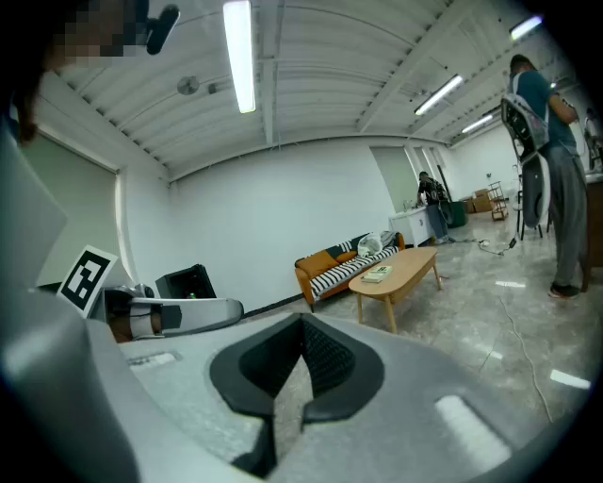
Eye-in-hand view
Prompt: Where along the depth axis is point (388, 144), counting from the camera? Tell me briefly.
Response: Close to 9.4 ft.

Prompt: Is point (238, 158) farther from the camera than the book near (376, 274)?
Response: Yes

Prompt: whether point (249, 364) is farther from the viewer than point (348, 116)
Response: No

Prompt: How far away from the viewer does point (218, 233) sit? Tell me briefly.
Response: Estimated at 6.8 ft.

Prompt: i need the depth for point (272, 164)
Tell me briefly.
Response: Around 7.4 ft.

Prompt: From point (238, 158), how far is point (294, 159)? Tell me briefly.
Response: About 3.2 ft.

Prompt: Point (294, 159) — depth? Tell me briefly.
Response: Maybe 7.7 ft.

